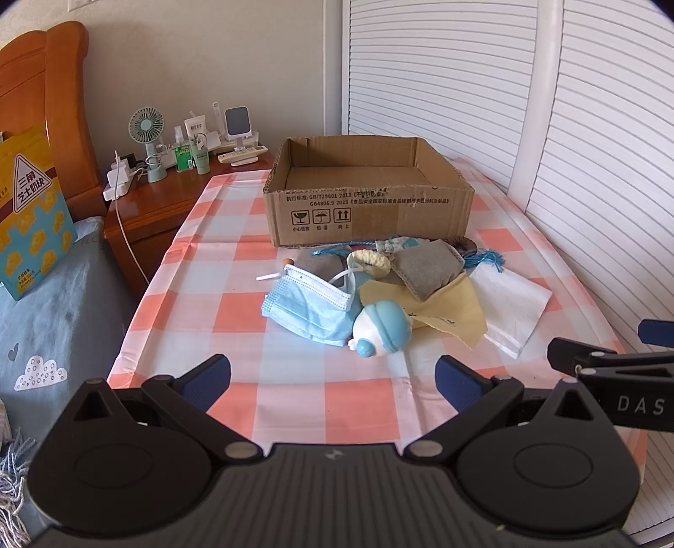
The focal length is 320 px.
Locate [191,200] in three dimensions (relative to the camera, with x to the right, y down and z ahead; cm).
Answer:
(-31.0, -17.8, 62.1)

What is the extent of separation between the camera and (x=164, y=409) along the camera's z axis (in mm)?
69

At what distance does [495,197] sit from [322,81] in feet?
2.599

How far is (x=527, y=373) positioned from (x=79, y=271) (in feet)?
2.439

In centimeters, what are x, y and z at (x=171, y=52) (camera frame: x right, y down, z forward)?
(-48.8, -69.3, 66.6)

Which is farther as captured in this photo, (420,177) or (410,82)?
(410,82)

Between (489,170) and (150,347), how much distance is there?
2.208 ft

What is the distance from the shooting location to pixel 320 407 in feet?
0.751

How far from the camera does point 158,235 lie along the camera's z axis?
0.629 metres

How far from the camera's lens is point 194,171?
0.743 meters

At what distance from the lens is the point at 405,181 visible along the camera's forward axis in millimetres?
505

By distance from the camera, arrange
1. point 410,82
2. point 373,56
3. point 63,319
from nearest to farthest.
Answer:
point 63,319 < point 410,82 < point 373,56

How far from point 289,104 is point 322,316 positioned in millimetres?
959

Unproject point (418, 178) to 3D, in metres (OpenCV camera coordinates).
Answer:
(0.148, -0.178, 0.511)

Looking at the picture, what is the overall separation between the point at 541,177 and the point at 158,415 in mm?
595

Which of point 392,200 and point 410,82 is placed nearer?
point 392,200

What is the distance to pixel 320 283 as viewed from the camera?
0.889ft

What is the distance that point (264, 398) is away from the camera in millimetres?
235

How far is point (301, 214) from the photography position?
34.9 centimetres

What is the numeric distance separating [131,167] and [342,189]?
0.772 meters

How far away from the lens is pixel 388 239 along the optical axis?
1.241 ft

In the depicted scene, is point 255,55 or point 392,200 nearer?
point 392,200

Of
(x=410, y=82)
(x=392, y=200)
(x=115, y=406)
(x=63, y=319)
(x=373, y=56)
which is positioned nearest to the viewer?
(x=115, y=406)
